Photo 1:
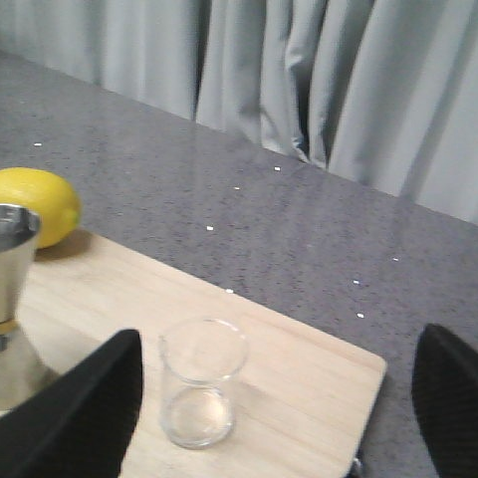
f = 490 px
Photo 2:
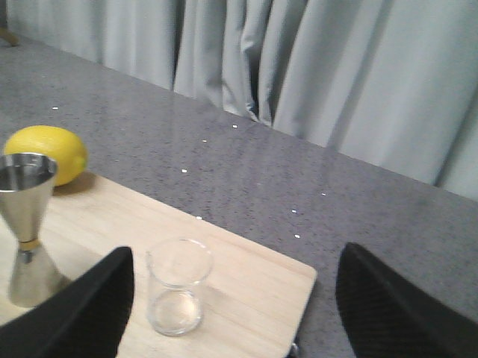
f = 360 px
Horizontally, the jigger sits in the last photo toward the left.
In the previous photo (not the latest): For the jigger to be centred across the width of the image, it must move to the right.
